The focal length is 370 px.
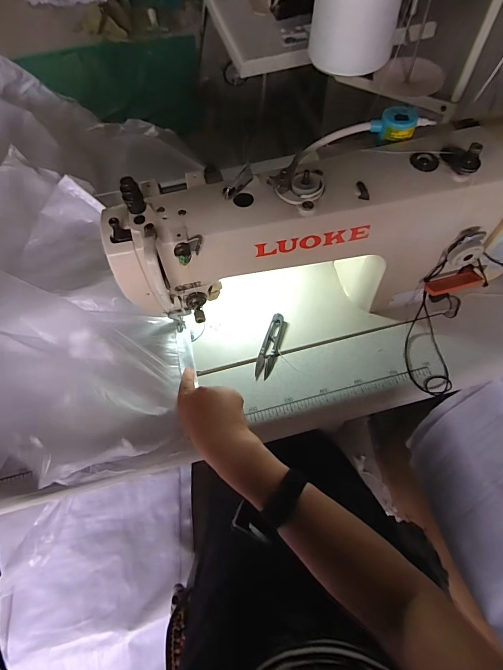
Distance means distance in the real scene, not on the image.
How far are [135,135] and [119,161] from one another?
12.0 cm

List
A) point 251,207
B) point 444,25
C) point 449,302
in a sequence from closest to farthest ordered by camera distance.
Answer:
point 251,207
point 449,302
point 444,25

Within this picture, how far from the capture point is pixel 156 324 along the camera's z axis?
22.12 inches

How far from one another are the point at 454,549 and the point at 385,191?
66.5 centimetres

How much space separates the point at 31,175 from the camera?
0.60 metres

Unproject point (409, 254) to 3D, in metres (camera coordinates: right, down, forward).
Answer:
(0.201, -0.102, 0.472)

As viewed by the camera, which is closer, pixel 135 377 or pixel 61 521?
pixel 135 377

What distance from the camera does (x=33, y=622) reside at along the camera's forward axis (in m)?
0.74

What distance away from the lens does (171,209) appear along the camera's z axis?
1.253 ft

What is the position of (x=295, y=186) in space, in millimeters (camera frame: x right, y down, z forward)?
(45, -153, 384)

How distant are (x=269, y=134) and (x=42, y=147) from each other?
114.8 centimetres

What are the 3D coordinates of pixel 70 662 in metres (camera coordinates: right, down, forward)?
(-0.361, 0.654, 0.743)

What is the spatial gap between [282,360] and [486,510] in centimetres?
45.6

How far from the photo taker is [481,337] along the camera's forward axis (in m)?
0.60

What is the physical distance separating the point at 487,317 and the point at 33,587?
0.99 metres

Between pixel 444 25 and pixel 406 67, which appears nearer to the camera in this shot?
pixel 406 67

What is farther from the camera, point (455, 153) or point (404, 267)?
point (404, 267)

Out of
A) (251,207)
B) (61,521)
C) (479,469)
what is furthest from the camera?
(61,521)

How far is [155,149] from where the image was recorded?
4.986ft

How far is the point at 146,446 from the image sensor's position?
18.58 inches

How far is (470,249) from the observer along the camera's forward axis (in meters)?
0.45

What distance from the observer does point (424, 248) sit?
464mm

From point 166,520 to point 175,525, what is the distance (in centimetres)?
2.2
